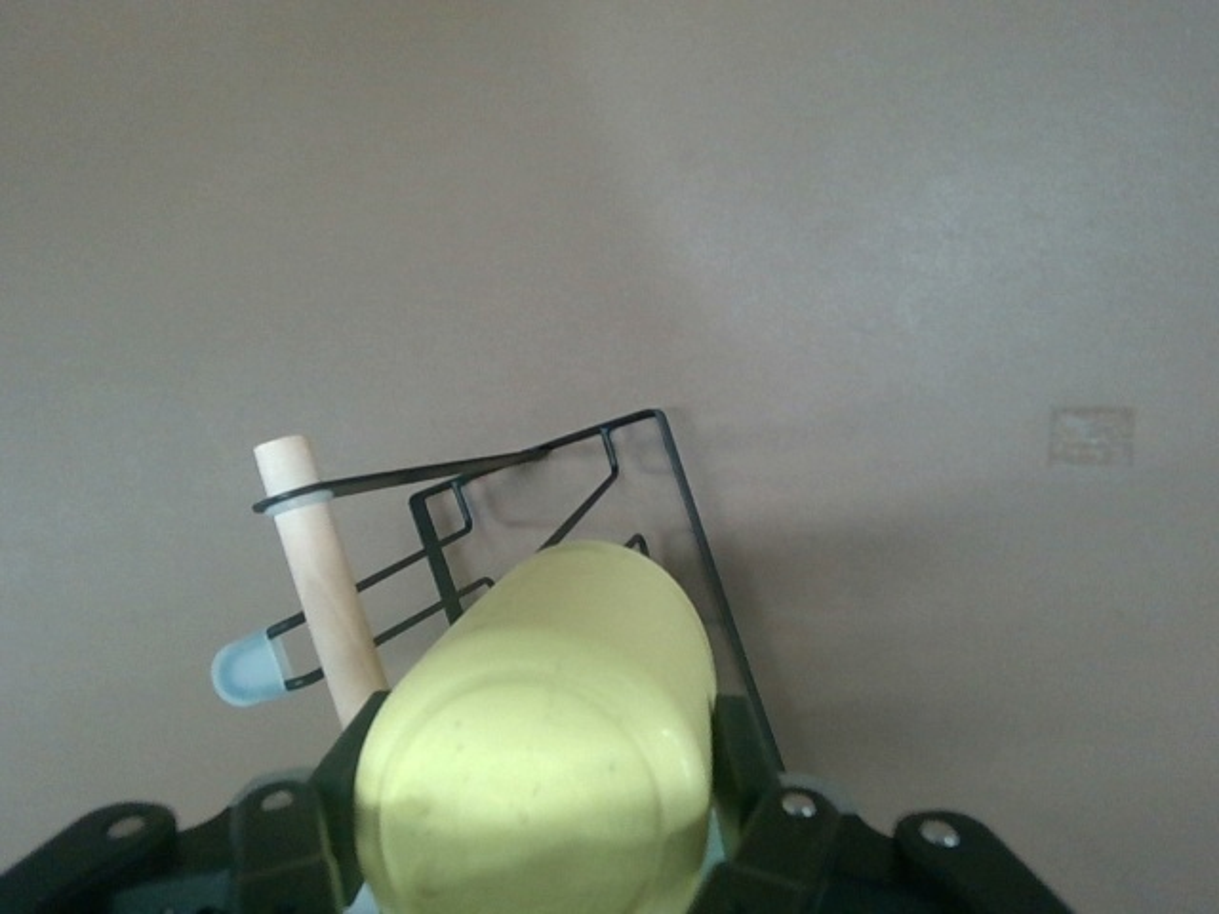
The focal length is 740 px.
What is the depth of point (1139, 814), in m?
0.293
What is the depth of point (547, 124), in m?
0.337
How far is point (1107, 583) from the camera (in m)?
0.290
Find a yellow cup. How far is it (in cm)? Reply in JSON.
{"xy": [536, 772], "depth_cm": 11.0}
